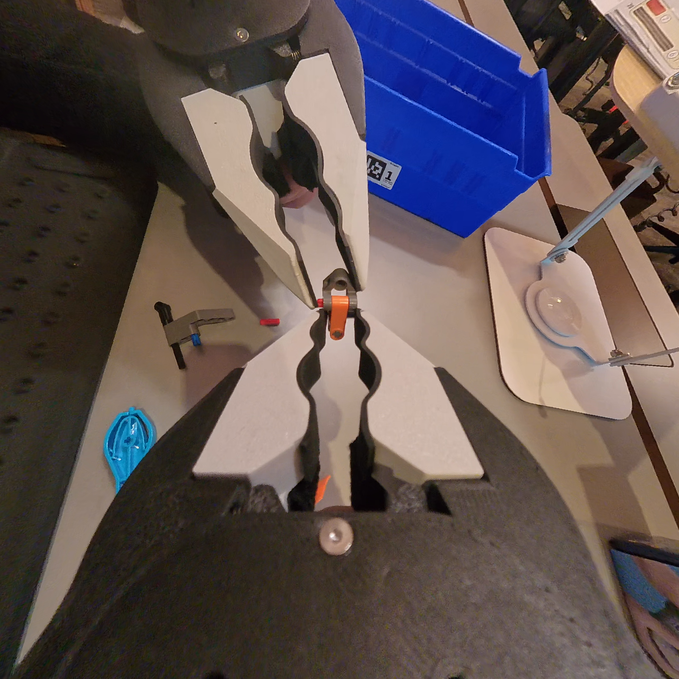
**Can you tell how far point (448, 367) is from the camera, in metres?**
That's 0.275 m.

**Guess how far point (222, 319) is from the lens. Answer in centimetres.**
It's about 22.8 cm away.

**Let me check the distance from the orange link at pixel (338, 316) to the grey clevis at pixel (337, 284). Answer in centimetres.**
It comes to 1.6 cm.

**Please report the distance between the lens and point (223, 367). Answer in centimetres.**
Point (223, 367) sits about 21.9 cm away.

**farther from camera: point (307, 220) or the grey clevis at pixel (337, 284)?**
That's point (307, 220).

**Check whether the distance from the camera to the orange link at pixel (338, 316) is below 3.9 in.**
No

